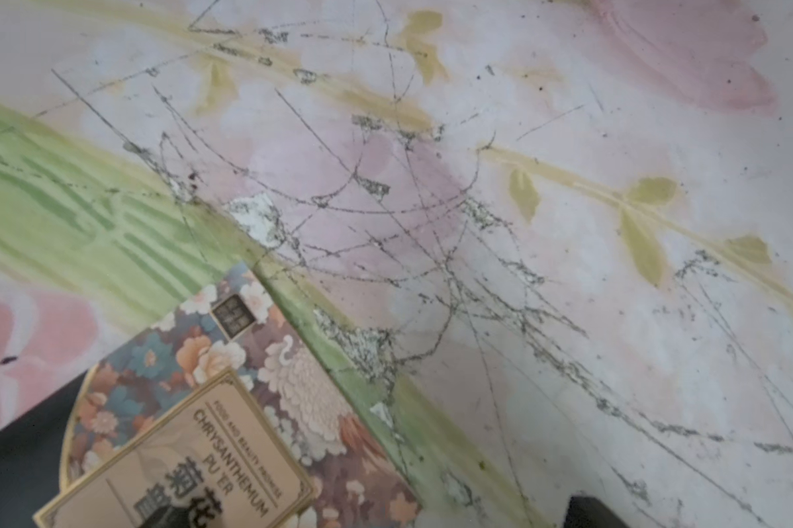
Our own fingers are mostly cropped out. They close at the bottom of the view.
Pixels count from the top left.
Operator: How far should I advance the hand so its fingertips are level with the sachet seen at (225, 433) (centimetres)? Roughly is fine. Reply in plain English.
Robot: The forward distance from the fingertips along the gripper's pointing direction to the sachet seen at (225, 433) is 2 centimetres.
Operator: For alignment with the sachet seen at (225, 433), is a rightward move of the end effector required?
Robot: no
